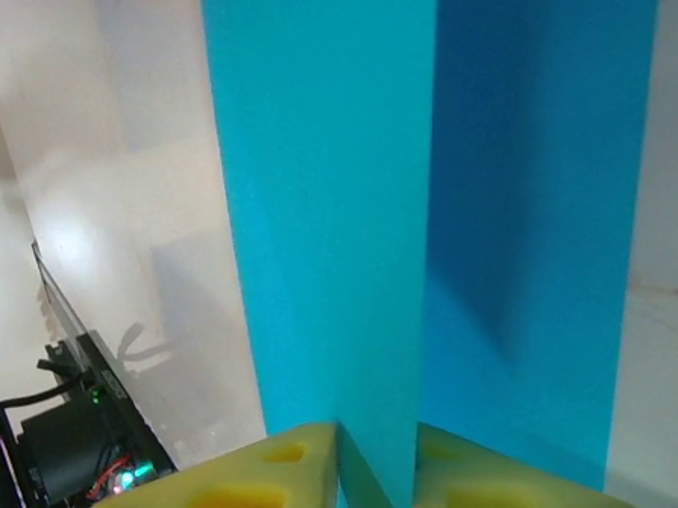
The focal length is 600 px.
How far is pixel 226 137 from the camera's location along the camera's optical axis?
0.140 m

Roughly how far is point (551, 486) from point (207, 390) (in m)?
0.187

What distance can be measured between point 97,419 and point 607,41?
438 mm

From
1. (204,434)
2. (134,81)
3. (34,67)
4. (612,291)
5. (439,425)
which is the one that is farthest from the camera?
(34,67)

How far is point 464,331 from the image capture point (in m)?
0.087

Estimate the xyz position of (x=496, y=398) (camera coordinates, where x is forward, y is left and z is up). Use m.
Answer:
(0.086, -0.023, -0.021)

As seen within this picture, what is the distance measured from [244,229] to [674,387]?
102 mm

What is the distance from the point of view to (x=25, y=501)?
1.275 ft

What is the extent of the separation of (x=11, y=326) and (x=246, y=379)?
607 millimetres

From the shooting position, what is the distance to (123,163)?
0.774 feet

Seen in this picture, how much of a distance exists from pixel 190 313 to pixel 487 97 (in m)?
0.173

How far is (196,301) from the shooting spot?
212 millimetres

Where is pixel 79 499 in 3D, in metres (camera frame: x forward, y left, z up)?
(0.417, 0.178, -0.169)

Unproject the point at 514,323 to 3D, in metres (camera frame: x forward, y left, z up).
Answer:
(0.079, -0.023, -0.009)

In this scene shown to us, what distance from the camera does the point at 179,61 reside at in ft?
0.510

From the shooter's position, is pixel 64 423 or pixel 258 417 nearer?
pixel 258 417

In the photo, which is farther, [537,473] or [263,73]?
[263,73]

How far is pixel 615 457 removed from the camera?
76mm

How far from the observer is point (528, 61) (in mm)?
65

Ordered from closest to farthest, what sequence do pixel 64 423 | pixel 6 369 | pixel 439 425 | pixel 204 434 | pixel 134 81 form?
pixel 439 425 < pixel 134 81 < pixel 204 434 < pixel 64 423 < pixel 6 369

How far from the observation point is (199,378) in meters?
0.242

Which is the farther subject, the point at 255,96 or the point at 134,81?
the point at 134,81

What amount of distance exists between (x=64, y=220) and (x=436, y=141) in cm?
39.8
